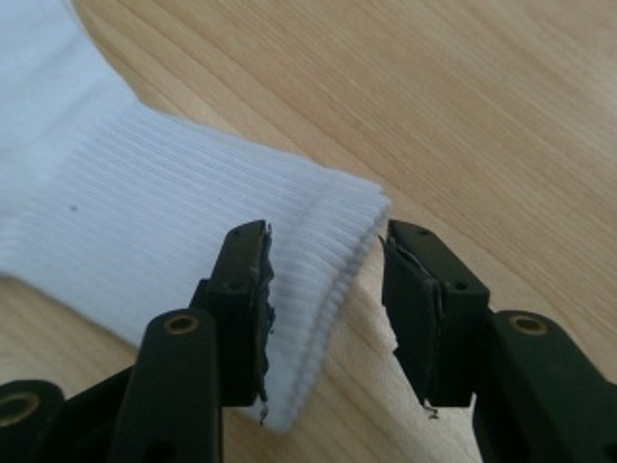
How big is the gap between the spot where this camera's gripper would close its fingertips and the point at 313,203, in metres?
0.02

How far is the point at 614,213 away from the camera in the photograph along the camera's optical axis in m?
0.15

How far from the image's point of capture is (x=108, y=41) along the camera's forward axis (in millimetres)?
171

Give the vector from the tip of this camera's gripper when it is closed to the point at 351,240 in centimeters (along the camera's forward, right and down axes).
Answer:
(0.5, 0.8, -0.4)

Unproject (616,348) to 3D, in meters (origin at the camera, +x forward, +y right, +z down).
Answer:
(0.130, 0.093, 0.035)

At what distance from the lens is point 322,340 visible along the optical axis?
0.396ft

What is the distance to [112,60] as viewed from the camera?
167 mm

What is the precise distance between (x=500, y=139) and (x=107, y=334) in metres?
0.15

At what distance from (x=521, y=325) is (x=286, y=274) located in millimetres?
57

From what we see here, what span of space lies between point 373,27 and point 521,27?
61 mm

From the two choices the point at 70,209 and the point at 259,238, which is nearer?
the point at 259,238

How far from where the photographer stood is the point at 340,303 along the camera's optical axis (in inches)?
5.04

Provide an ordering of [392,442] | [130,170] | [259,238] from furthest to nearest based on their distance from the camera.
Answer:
[130,170] → [392,442] → [259,238]

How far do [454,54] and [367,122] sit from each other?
0.05 meters

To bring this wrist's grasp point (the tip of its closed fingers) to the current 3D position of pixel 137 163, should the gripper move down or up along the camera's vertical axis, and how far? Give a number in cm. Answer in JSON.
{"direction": "up", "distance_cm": 3.0}

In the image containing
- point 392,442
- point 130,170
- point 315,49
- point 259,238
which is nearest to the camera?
point 259,238

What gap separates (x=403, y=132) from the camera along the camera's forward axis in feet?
0.51

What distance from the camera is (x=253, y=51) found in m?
0.17

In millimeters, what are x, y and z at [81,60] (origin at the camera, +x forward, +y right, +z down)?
(158, -88, -66)

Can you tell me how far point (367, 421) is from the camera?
12.2 centimetres

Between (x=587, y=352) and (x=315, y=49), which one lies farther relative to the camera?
(x=315, y=49)

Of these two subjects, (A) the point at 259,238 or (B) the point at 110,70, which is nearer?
(A) the point at 259,238

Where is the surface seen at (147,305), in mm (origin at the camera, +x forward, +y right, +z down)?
(130, -51, 23)

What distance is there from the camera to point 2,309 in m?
0.13

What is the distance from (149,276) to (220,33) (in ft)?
0.35

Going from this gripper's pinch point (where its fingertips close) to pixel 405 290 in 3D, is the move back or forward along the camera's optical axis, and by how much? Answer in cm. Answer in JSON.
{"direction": "back", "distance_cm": 2.5}

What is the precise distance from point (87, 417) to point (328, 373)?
3.10 inches
